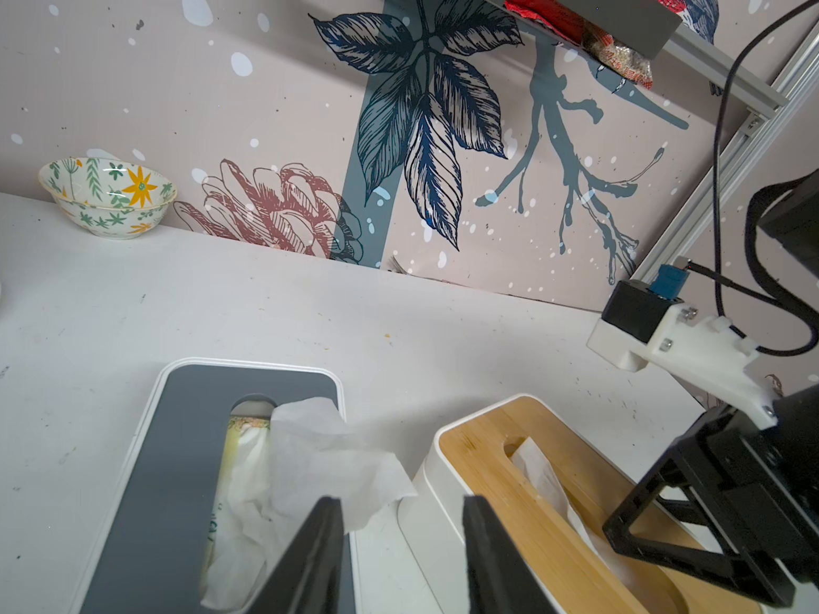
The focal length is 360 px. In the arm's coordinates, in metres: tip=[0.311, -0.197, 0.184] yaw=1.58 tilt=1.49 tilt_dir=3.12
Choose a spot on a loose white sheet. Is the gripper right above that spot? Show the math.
Loose white sheet: pixel (334, 459)
Spot straight below the gripper: below the picture
Error right in the picture ≈ -0.012 m
Error up in the picture ≈ 0.068 m
Picture right, in the arm's axes = (cos(yaw), sin(yaw)) = (cos(1.58), sin(1.58)) = (-0.009, 1.000)
Picture up, in the arm's axes = (-sin(yaw), cos(yaw)) = (-1.000, -0.009)
Move = error right × picture right + error up × picture up = -0.012 × (-0.009, 1.000) + 0.068 × (-1.000, -0.009) = (-0.068, -0.013) m
Target = tip + move = (0.311, -0.197) + (-0.068, -0.013) = (0.243, -0.210) m
Length of the move = √((-0.068)² + (-0.013)²) = 0.069 m
Lined up (within 0.02 m)? 0.069 ≥ 0.02, so no
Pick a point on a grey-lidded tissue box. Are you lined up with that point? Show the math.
Grey-lidded tissue box: pixel (181, 438)
Spot straight below the gripper: below the picture
Error right in the picture ≈ -0.098 m
Error up in the picture ≈ 0.085 m
Picture right, in the arm's axes = (cos(yaw), sin(yaw)) = (cos(1.58), sin(1.58)) = (-0.009, 1.000)
Picture up, in the arm's axes = (-sin(yaw), cos(yaw)) = (-1.000, -0.009)
Move = error right × picture right + error up × picture up = -0.098 × (-0.009, 1.000) + 0.085 × (-1.000, -0.009) = (-0.084, -0.099) m
Target = tip + move = (0.311, -0.197) + (-0.084, -0.099) = (0.227, -0.296) m
Length of the move = √((-0.084)² + (-0.099)²) = 0.130 m
Lined up (within 0.02 m)? 0.130 ≥ 0.02, so no
